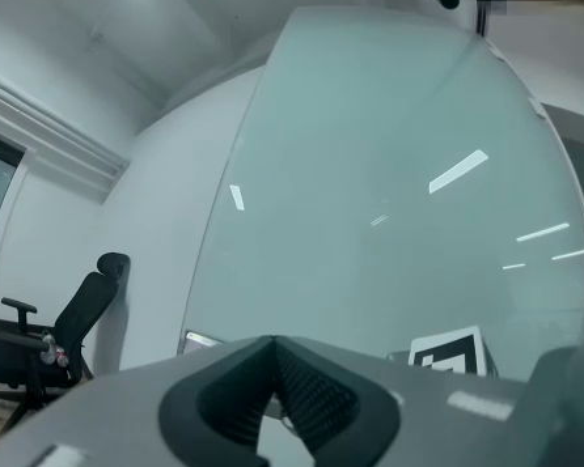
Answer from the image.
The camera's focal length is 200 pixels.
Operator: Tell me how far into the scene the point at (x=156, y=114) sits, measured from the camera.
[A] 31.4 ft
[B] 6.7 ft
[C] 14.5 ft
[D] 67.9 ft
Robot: B
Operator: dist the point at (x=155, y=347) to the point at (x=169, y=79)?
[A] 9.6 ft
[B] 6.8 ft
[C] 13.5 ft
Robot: A
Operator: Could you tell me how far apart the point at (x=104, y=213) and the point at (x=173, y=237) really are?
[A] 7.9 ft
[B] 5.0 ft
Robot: B
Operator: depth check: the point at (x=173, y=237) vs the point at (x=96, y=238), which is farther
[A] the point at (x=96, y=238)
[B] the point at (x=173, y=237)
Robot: A
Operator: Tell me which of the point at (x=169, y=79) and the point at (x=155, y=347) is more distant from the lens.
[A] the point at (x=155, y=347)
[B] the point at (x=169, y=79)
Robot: B
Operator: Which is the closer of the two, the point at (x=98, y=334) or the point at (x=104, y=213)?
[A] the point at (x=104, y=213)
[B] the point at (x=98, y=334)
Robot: B
